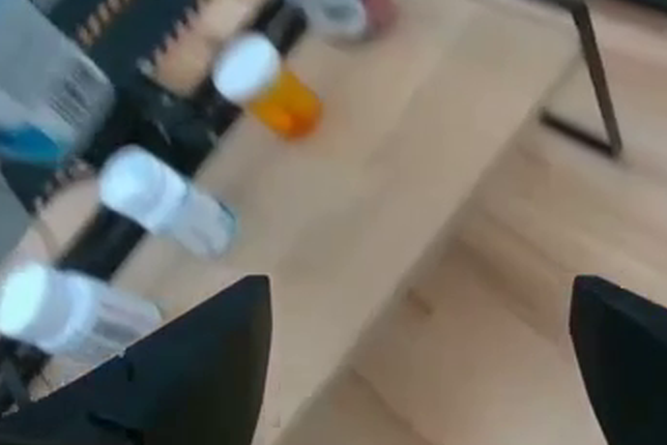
1. Reading this image like a line of English text, which would you reach first, the bottle at (147, 190) or the cap at (250, 60)?
(A) the cap
(B) the bottle
B
2. If columns are counted from the image's left edge, is the bottle at (147, 190)'s column number minus the cap at (250, 60)'s positive or negative?
(A) positive
(B) negative
B
